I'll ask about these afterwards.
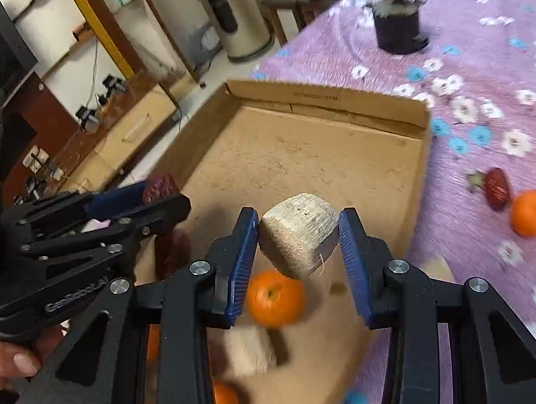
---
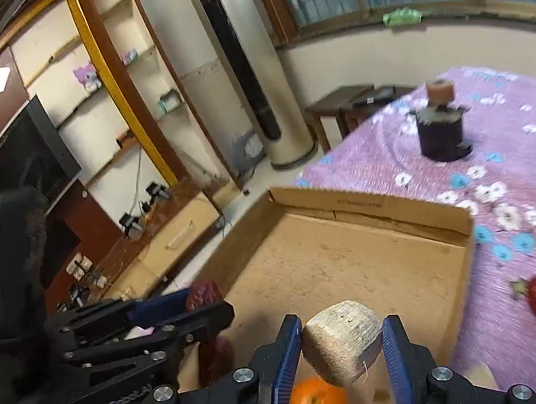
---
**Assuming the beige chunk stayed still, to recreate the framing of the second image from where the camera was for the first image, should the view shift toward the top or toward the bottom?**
toward the top

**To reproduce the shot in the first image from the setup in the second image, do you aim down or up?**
down

